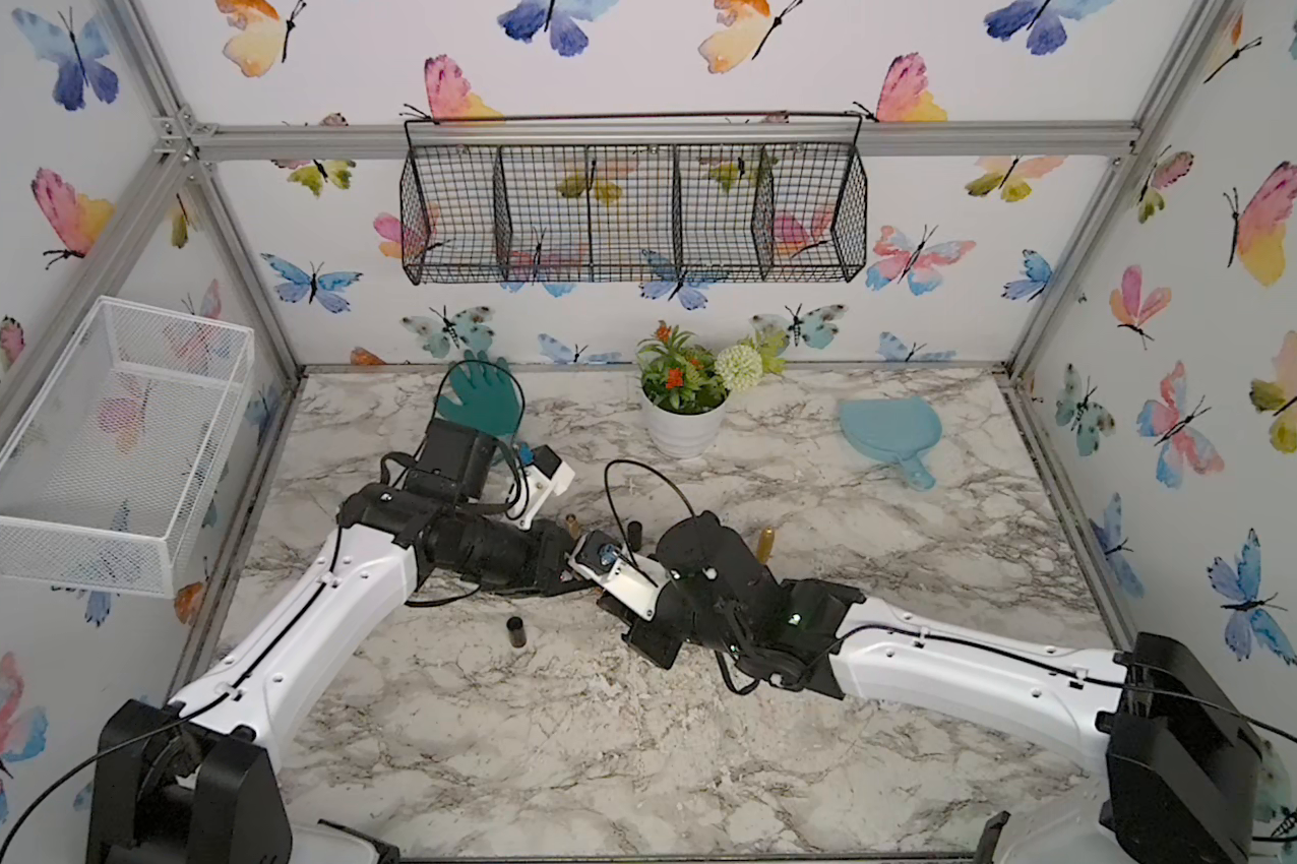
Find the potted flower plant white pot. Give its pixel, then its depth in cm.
(686, 386), 100.5 cm
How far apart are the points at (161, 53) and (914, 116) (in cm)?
90.0
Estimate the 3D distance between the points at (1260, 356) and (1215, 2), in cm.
38.4
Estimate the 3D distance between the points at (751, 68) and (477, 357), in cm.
58.6
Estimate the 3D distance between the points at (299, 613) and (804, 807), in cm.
59.3
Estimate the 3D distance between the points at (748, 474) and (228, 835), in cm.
81.4
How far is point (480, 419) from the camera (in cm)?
117.3
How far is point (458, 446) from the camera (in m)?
0.66
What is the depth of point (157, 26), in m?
0.87
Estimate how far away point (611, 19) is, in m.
0.87
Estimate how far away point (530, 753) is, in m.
0.86
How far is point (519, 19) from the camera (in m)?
0.86
